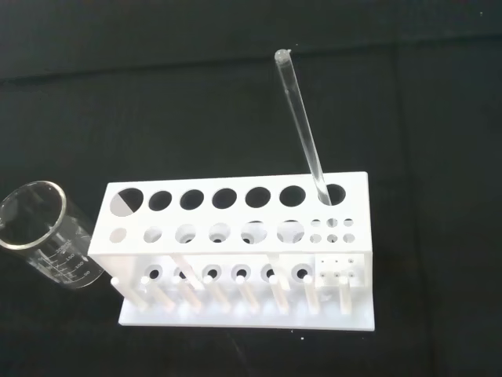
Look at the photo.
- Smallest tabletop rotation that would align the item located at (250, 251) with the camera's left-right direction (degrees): 5 deg
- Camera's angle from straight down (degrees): 36 deg
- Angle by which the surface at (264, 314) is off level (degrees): 12 deg
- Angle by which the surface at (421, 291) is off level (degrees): 0 deg
